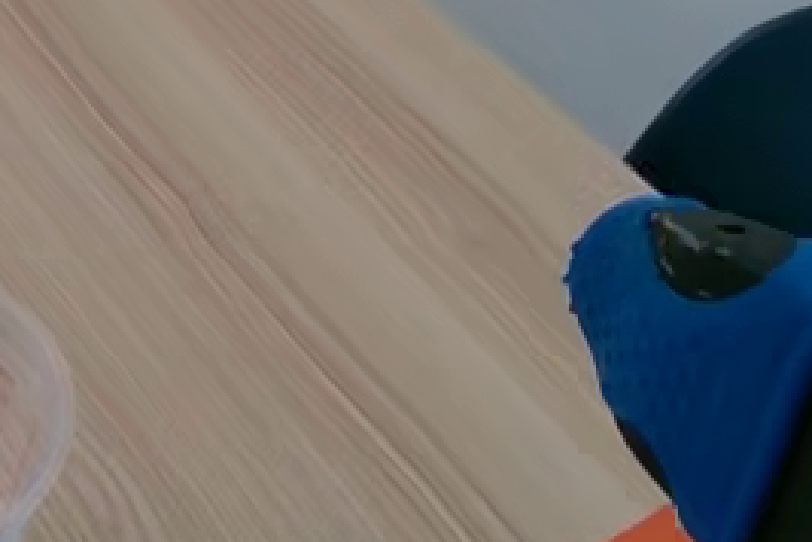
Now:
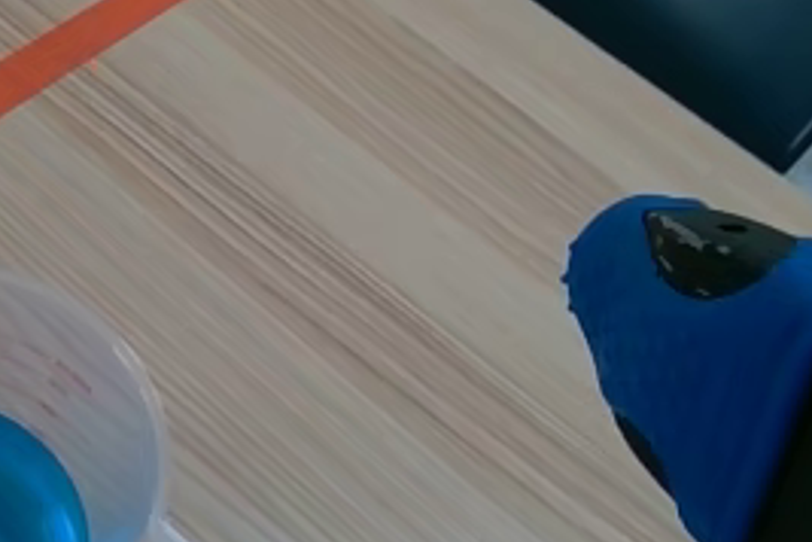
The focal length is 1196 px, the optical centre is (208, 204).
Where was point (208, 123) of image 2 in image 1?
out of view
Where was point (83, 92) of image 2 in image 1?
out of view
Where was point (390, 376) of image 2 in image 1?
out of view
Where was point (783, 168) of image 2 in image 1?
out of view
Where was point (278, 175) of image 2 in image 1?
out of view
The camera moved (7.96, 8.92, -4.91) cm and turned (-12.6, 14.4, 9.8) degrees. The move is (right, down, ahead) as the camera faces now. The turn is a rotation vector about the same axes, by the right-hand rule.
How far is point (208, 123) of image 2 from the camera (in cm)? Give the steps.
Same point in image 1: out of view, so can't triangulate
Estimated depth: about 45.2 cm
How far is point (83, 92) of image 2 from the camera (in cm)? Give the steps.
Same point in image 1: out of view, so can't triangulate
Estimated depth: about 44.3 cm
